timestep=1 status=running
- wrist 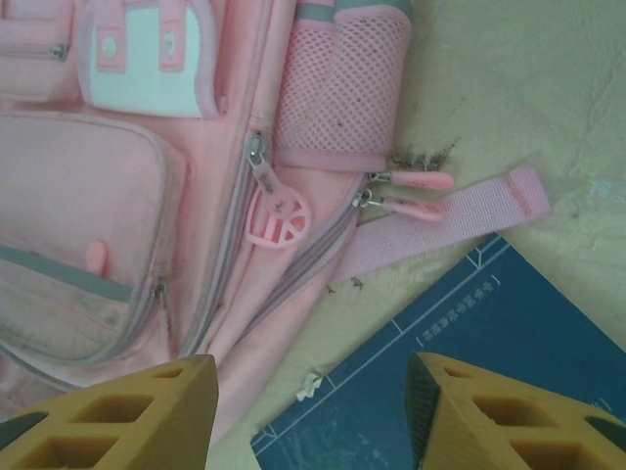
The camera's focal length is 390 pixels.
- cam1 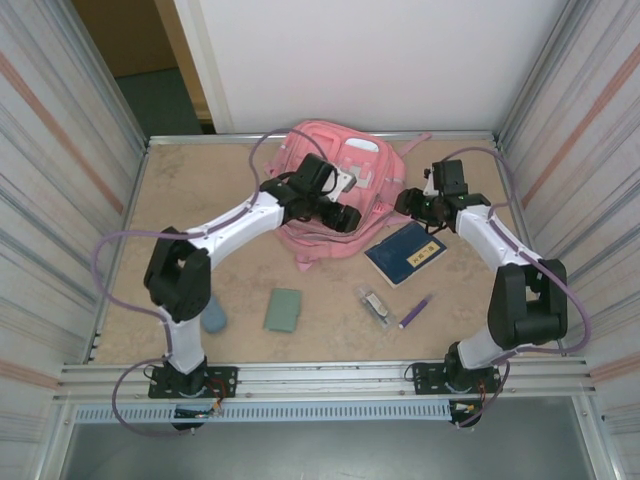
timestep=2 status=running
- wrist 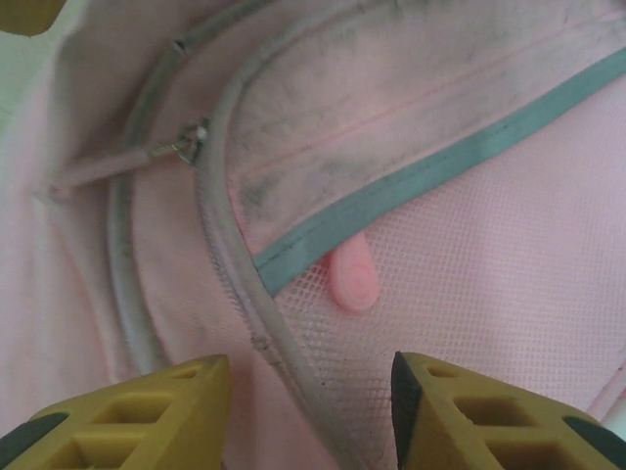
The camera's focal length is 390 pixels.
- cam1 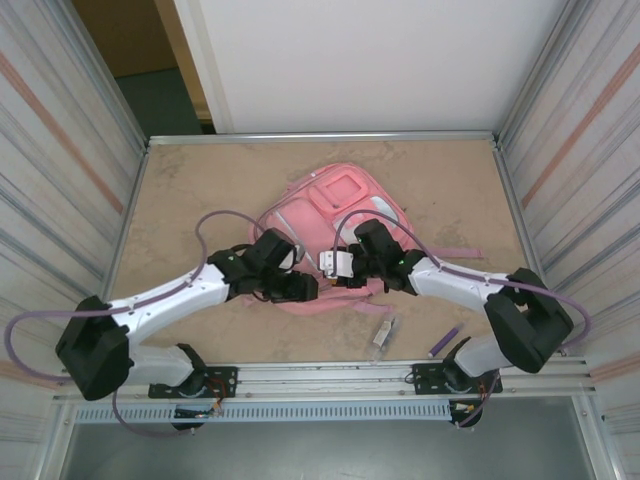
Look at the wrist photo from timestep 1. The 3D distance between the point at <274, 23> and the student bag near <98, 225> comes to 15 centimeters.
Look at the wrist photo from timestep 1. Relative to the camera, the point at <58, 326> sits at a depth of 22 centimeters.
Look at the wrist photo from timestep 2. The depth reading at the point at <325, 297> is 10 centimeters.
